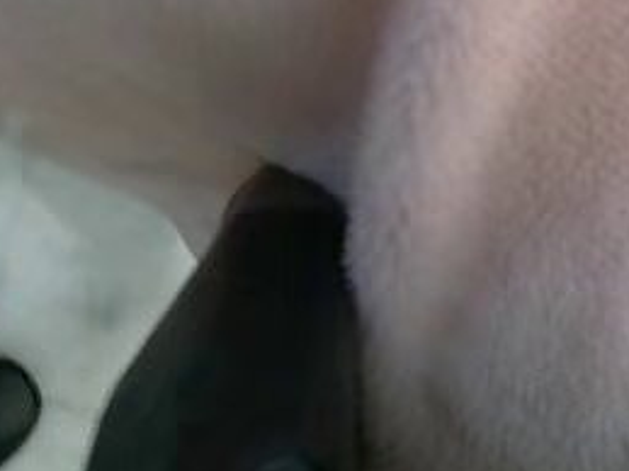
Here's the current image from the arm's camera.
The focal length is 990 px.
the spot at (x=241, y=112) z-depth	0.07 metres
the spot at (x=579, y=324) depth value	0.06 metres
the spot at (x=627, y=74) depth from viewpoint	0.06 metres
the spot at (x=214, y=258) depth estimate	0.07 metres
the spot at (x=59, y=18) z distance from camera	0.08 metres
point-to-point distance the spot at (x=127, y=20)–the spot at (x=579, y=324)	0.04 metres
